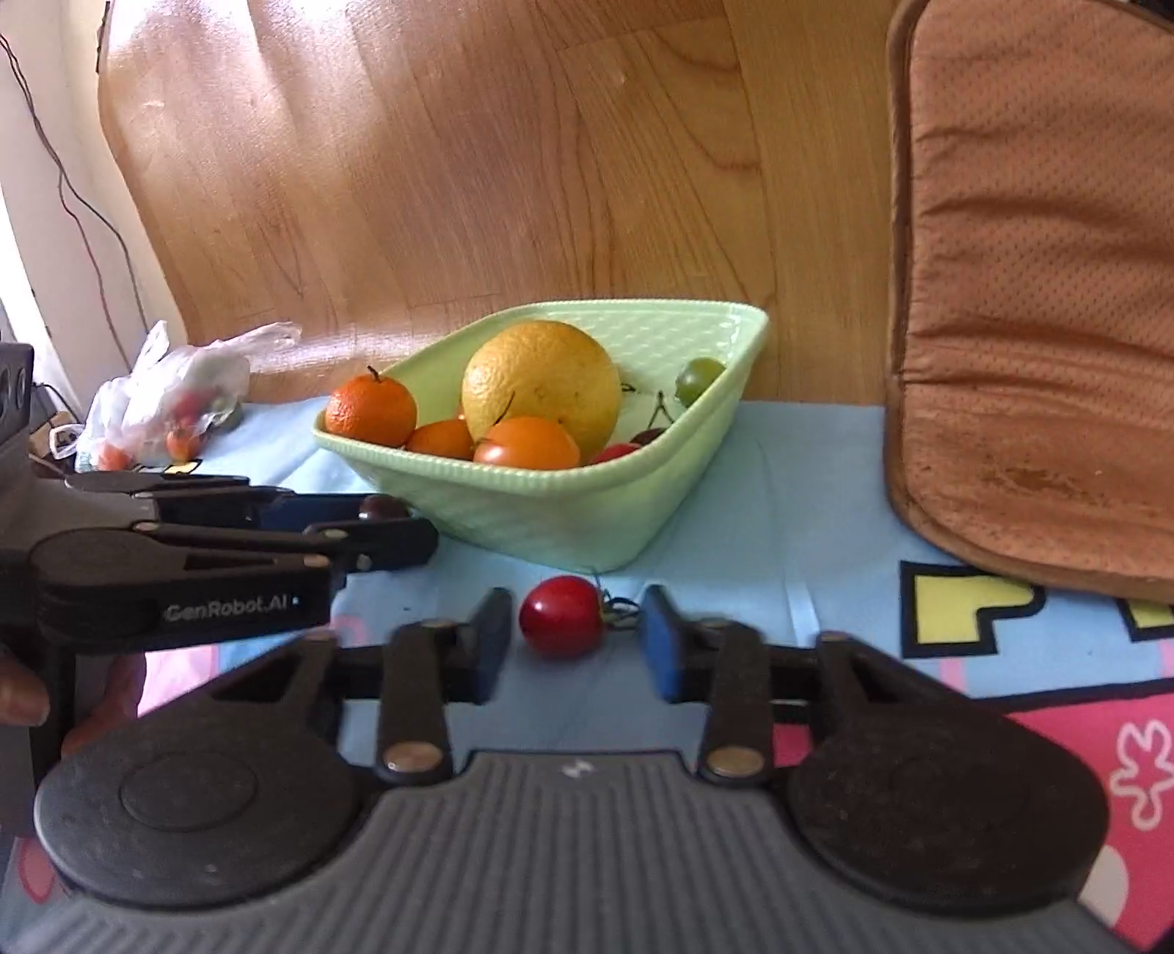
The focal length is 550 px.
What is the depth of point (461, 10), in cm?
21.5
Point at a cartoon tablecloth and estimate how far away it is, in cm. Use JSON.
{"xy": [807, 500], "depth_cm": 19.8}
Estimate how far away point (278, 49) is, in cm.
26.8
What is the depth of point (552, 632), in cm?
15.2
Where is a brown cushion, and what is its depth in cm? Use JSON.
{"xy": [1028, 293], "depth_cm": 18.6}
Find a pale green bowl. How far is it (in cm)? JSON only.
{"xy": [557, 514], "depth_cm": 16.1}
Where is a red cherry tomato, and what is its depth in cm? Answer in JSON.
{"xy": [560, 615], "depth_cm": 15.1}
